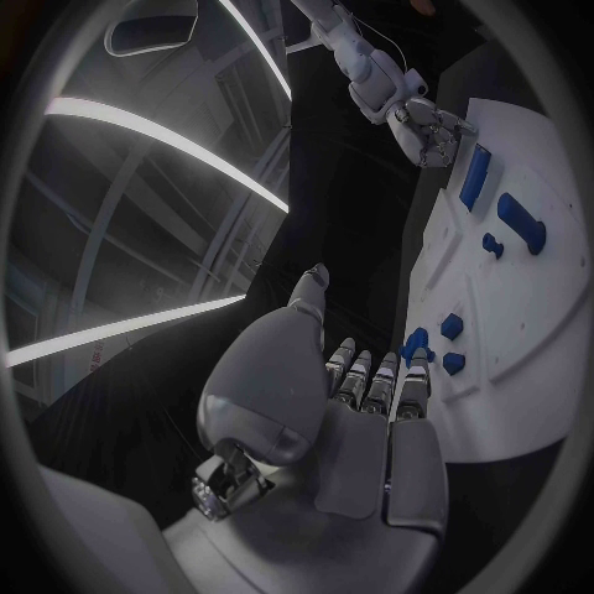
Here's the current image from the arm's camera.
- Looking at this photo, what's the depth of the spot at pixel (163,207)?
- About 62.2 in.
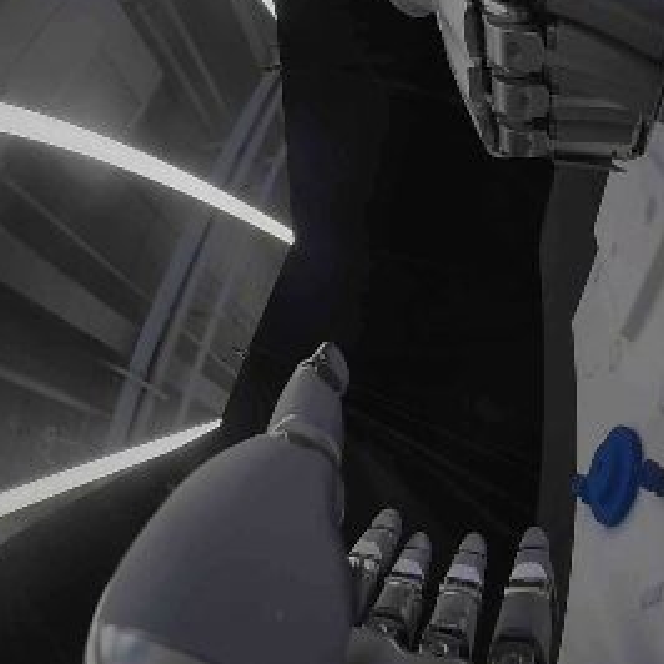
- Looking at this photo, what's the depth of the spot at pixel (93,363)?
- About 79.4 in.
